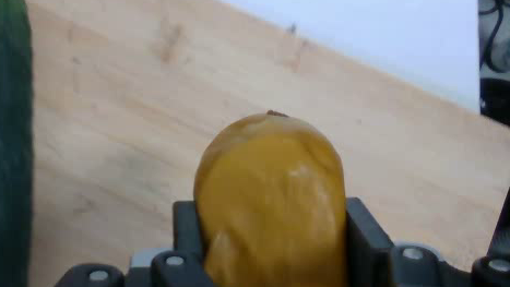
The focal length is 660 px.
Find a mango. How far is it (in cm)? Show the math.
Location: (274, 216)
Edges: (201, 228), (345, 222)
Apparent size = sqrt((345 - 201)**2 + (228 - 222)**2) = 144 px
Actual size ~ 3.9 cm
Distance from the camera = focal length * actual size / apparent size = 660 * 3.9 / 144 = 17.9 cm
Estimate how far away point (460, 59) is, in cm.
35.7
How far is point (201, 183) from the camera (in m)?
0.19
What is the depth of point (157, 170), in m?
0.33
